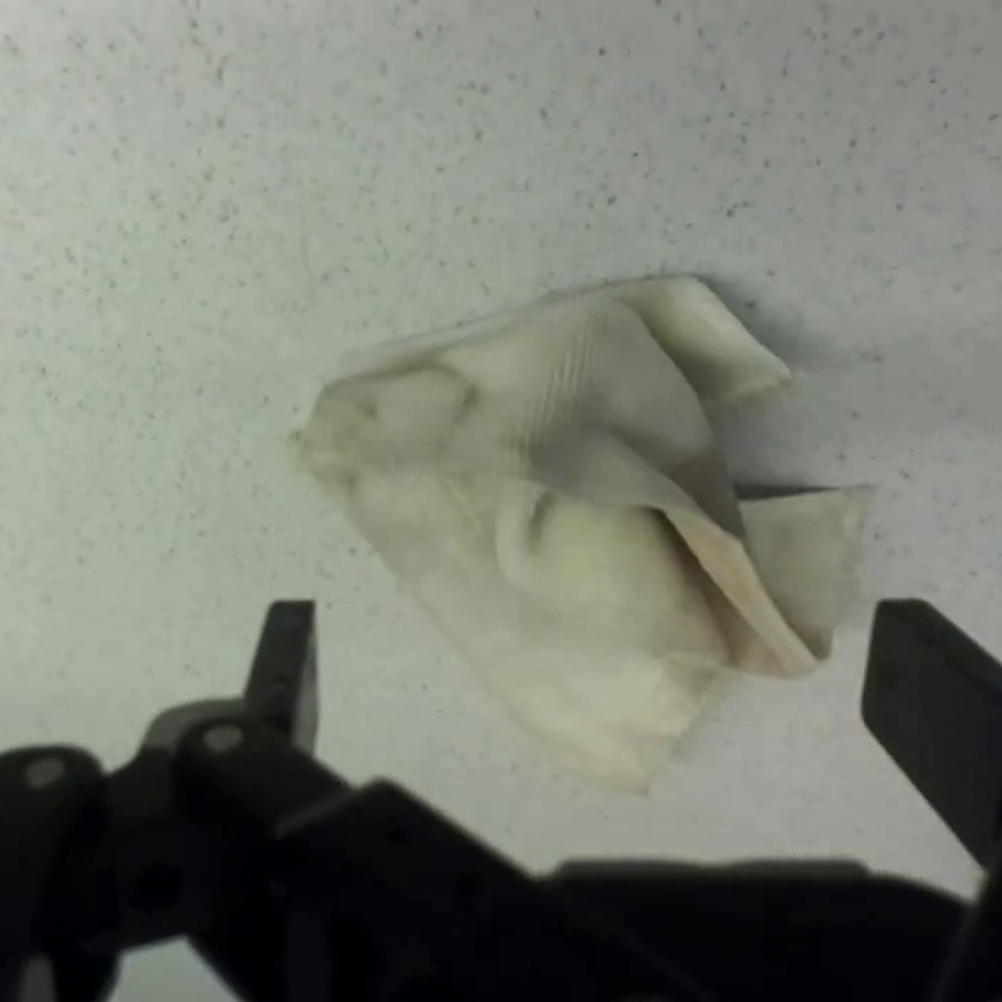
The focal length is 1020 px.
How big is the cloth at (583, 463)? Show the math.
Actual size ≈ 14.8 cm
Edge pixels: (467, 324), (758, 674)
Size in the image = sqrt((758 - 467)^2 + (674 - 324)^2) = 455 px
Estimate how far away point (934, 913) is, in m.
0.091
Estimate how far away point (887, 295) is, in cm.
28.4
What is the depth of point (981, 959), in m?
0.074
